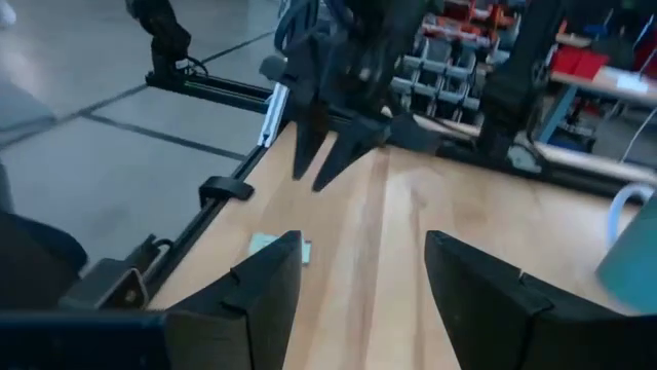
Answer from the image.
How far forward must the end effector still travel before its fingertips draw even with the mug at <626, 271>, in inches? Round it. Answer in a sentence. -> The mug at <626, 271> lies ahead of the gripper tips, along the gripper axis, by 8 inches.
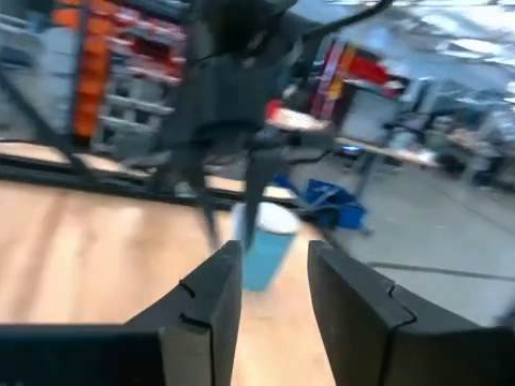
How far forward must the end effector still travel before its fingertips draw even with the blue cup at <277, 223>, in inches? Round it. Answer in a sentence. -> The blue cup at <277, 223> lies ahead of the gripper tips, along the gripper axis, by 14 inches.
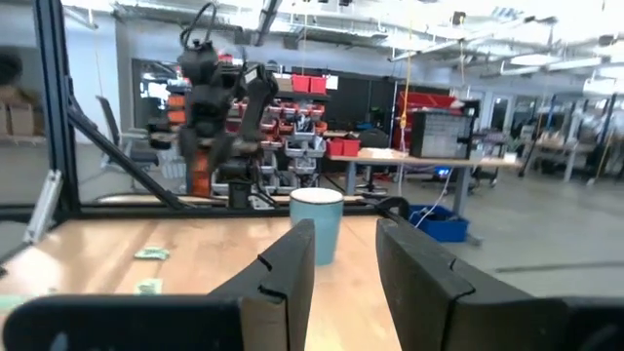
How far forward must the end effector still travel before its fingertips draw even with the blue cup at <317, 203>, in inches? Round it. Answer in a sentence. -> The blue cup at <317, 203> lies ahead of the gripper tips, along the gripper axis, by 14 inches.
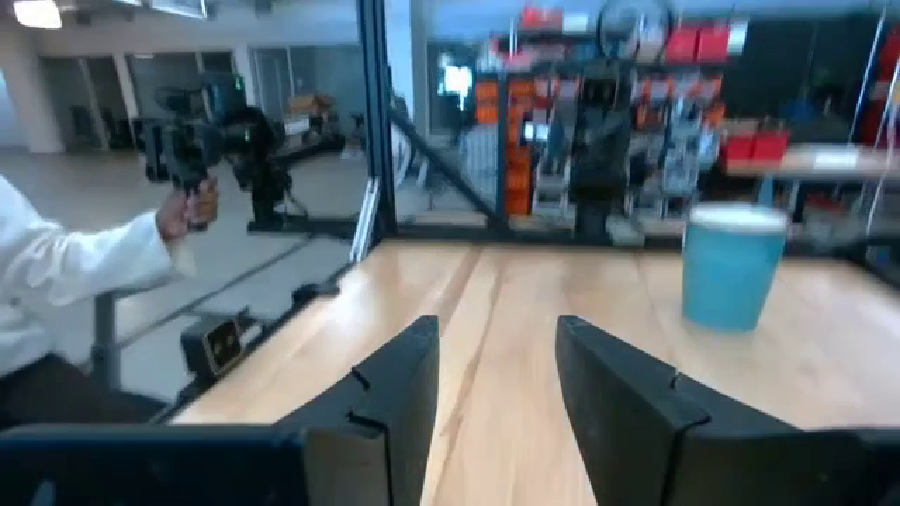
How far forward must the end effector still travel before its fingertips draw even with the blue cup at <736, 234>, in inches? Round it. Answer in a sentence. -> The blue cup at <736, 234> lies ahead of the gripper tips, along the gripper axis, by 13 inches.
